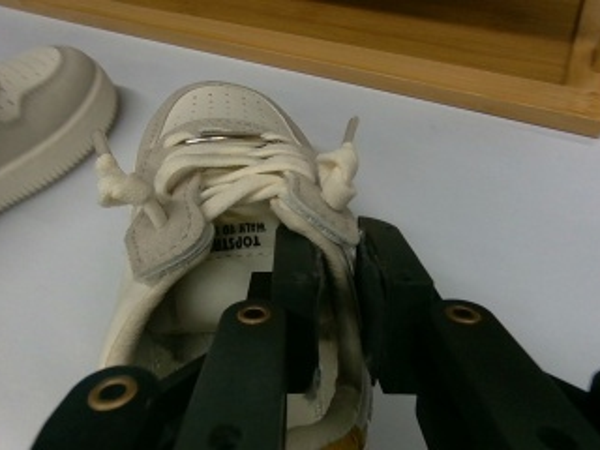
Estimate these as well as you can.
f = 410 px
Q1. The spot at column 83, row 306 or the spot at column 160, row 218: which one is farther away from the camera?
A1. the spot at column 83, row 306

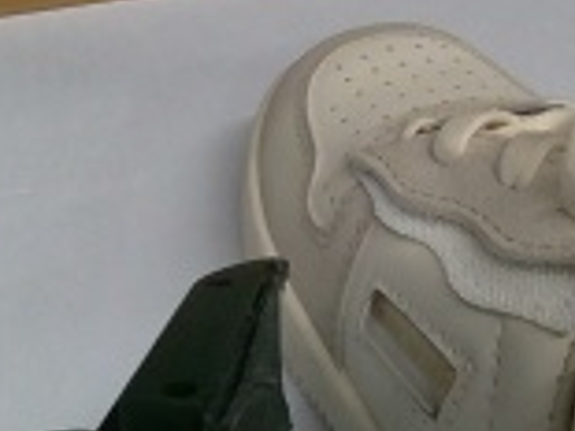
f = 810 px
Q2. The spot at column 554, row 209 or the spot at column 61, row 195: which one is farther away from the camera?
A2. the spot at column 61, row 195

